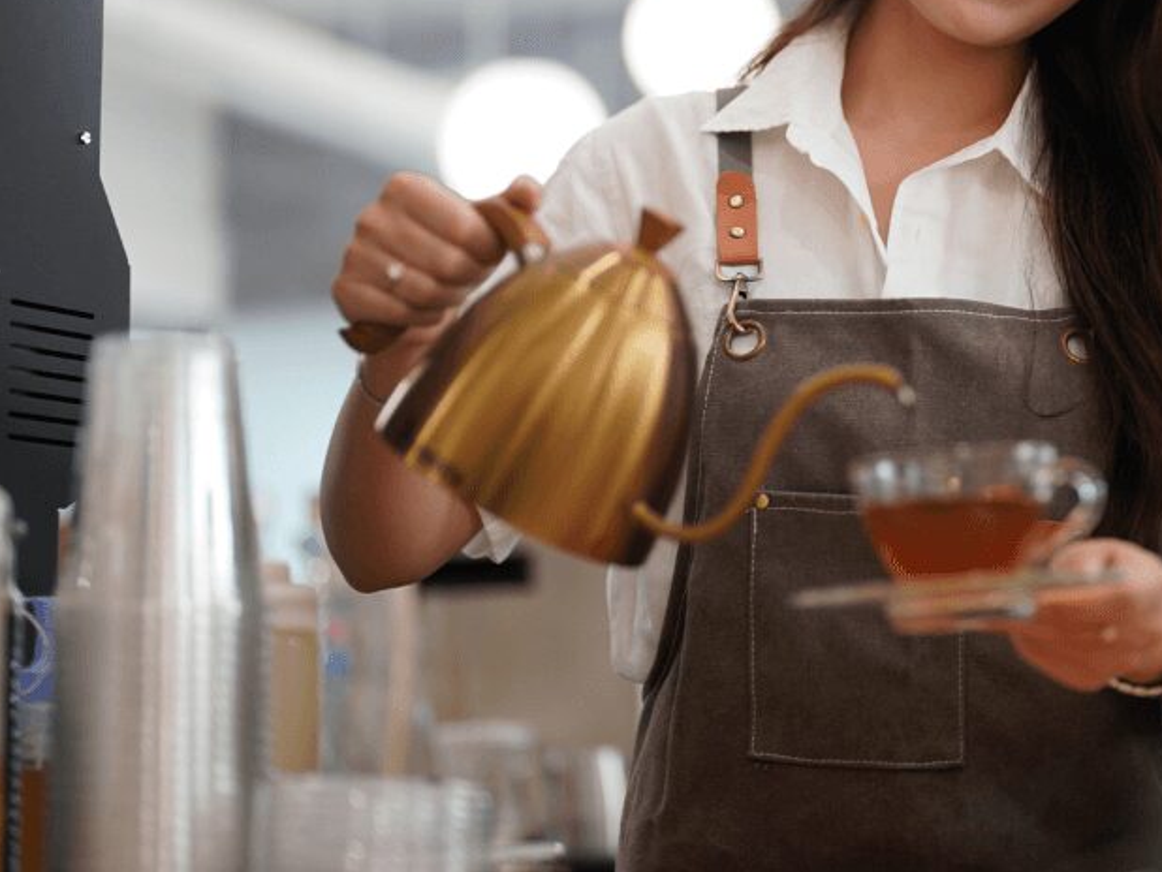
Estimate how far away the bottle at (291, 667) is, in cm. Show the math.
Edges: (284, 564), (289, 773)
Physical span ≈ 17.4 cm
Apparent span = sqrt((289 - 284)^2 + (773 - 564)^2) = 209 px
Focal length ≈ 2230 px
Depth = focal length * physical span / apparent span = 2230 * 17.4 / 209 = 185.7 cm
